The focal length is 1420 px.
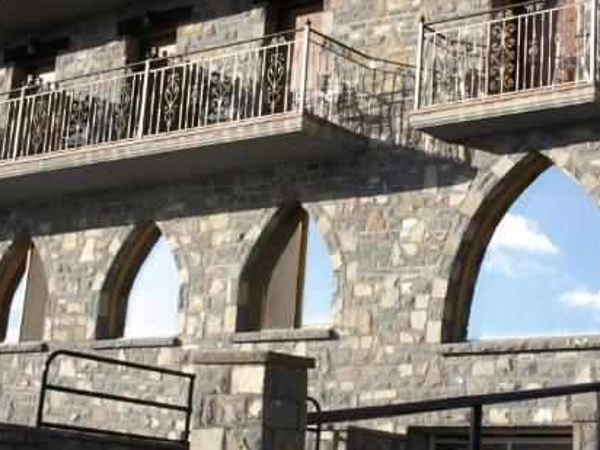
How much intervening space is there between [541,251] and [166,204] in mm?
5174

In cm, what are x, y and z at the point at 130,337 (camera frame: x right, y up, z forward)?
(-198, -131, 1729)

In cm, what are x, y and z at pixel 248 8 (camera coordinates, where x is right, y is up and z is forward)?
(-64, 265, 1740)

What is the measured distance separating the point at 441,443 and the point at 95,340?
4.93m

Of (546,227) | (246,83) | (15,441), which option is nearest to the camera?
(15,441)

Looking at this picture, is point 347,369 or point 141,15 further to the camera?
point 141,15

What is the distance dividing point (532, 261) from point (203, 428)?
19.2 ft

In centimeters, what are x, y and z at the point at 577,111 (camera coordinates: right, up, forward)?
(263, 107, 1333)

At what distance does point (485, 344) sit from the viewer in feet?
45.7

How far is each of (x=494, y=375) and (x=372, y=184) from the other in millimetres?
2626

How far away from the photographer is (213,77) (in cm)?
1698

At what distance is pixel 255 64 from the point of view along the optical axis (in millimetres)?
16600

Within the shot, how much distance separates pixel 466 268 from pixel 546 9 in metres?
2.74

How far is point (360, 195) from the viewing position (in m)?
15.3

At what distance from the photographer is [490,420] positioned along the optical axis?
545 inches

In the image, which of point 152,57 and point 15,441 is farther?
point 152,57

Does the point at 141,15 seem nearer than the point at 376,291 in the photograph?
No

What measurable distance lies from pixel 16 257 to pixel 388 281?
6.32 meters

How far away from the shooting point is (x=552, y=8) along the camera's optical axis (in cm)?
1395

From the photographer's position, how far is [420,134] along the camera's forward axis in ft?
49.2

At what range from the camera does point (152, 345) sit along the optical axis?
16730mm

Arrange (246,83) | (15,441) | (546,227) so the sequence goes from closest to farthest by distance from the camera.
(15,441)
(546,227)
(246,83)

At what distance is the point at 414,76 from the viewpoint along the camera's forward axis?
15.3m
